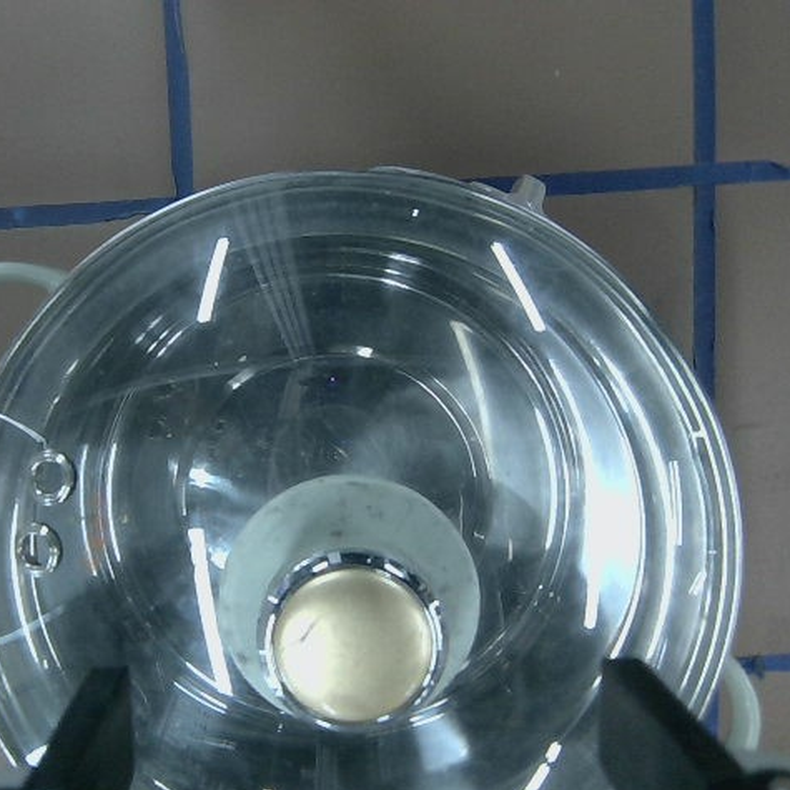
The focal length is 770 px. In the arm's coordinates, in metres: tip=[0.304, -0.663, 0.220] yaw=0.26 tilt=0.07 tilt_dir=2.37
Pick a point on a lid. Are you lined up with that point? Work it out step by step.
Lid: at (256, 431)
Spot straight below the gripper: (358, 650)
Offset right in the image: about -0.032 m
Offset up in the image: about 0.044 m
Image right, in the arm's axes = (cos(yaw), sin(yaw)) = (cos(0.26), sin(0.26)) = (0.966, 0.257)
Image up, in the arm's axes = (-sin(yaw), cos(yaw)) = (-0.257, 0.966)
Move = offset right * image right + offset up * image up = -0.032 * (0.966, 0.257) + 0.044 * (-0.257, 0.966) = (-0.042, 0.034) m
Goal = tip + move = (0.304, -0.663) + (-0.042, 0.034) = (0.262, -0.629) m
Length of the move = sqrt((-0.042)^2 + 0.034^2) = 0.054 m
Lined up (within 0.02 m)? 0.054 >= 0.02, so no
